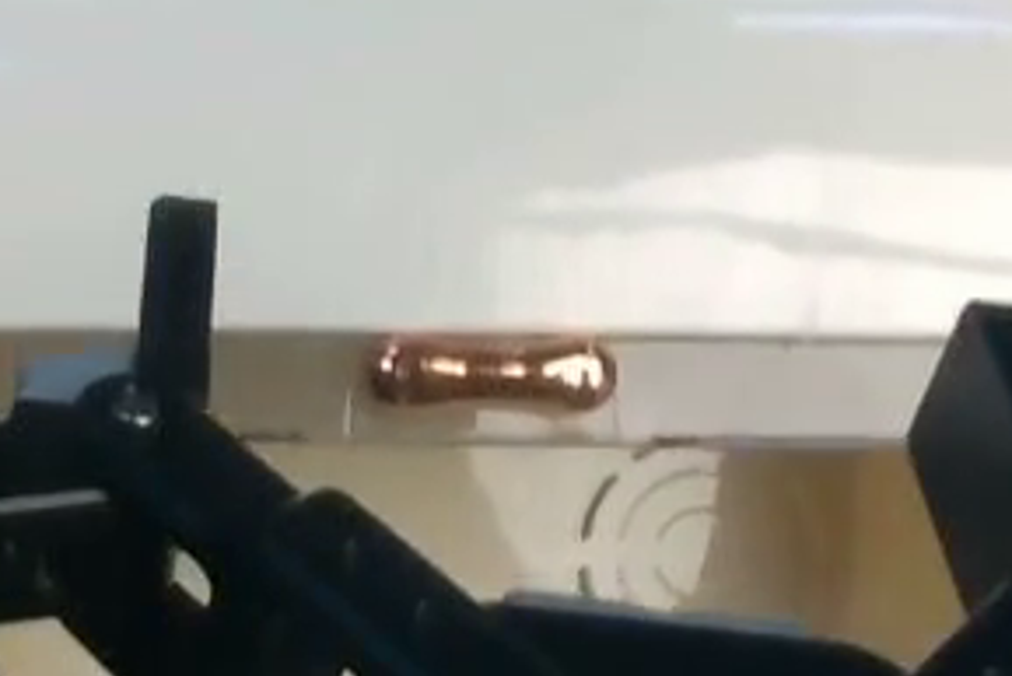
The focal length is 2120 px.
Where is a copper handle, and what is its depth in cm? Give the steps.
Location: (495, 369)
Edge pixels: (369, 376), (614, 376)
Apparent span = 614 − 369 = 245 px
Real span ≈ 4.3 cm
Depth = focal length × real span / apparent span = 2120 × 4.3 / 245 = 37.2 cm
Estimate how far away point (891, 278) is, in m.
0.379
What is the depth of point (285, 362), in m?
0.373
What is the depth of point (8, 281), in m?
0.374
